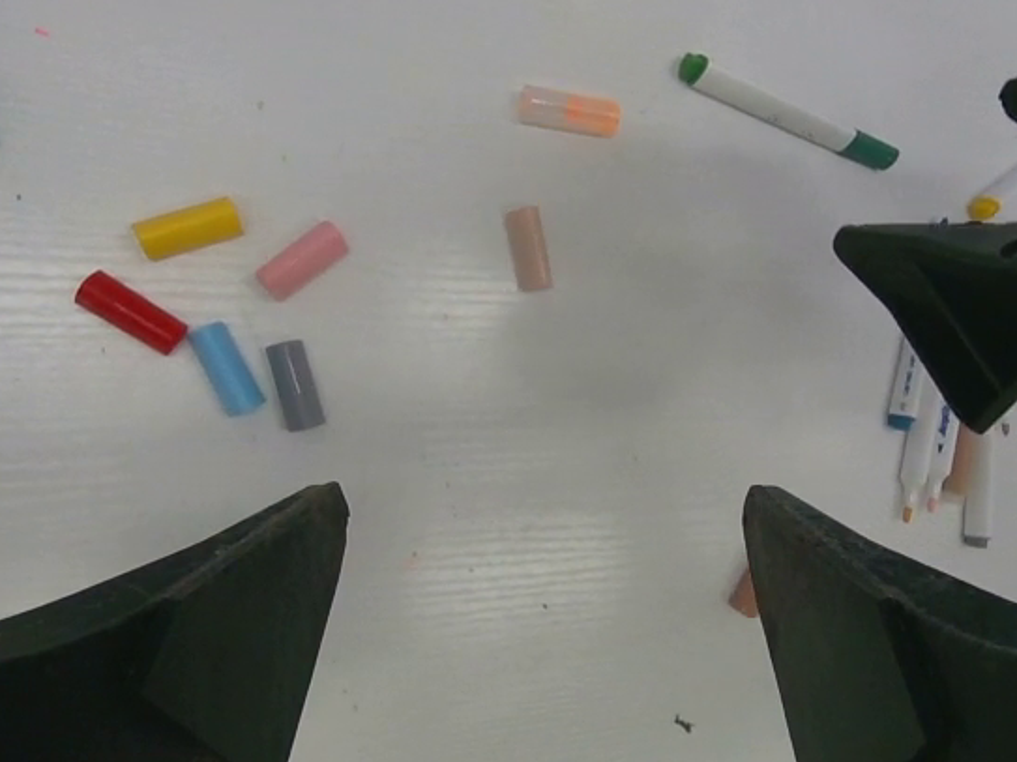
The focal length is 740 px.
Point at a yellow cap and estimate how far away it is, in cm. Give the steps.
Location: (190, 229)
Opposite edges: (141, 243), (236, 215)
Apparent span = sqrt((236 - 141)^2 + (243 - 215)^2) = 99 px
Physical span: about 2.9 cm
Depth = focal length * physical span / apparent span = 740 * 2.9 / 99 = 21.7 cm
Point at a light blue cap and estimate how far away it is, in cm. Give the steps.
Location: (212, 341)
Opposite edges: (205, 326), (249, 413)
Apparent span = sqrt((249 - 205)^2 + (413 - 326)^2) = 97 px
Physical span: about 3.1 cm
Depth = focal length * physical span / apparent span = 740 * 3.1 / 97 = 23.6 cm
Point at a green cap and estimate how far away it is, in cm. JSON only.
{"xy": [693, 62], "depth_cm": 30.6}
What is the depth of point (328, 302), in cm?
25.7
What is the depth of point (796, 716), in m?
0.117
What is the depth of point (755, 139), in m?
0.329
